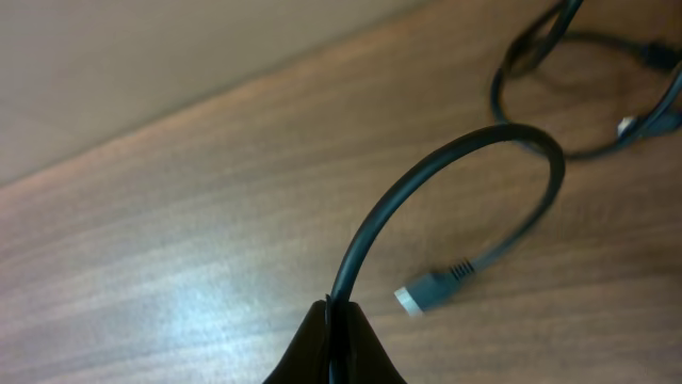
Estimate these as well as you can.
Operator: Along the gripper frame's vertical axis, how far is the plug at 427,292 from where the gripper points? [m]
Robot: Down by 0.094 meters.
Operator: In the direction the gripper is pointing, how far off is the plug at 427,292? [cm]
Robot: 11.9 centimeters.
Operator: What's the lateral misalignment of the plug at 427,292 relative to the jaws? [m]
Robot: Right by 0.062 meters.
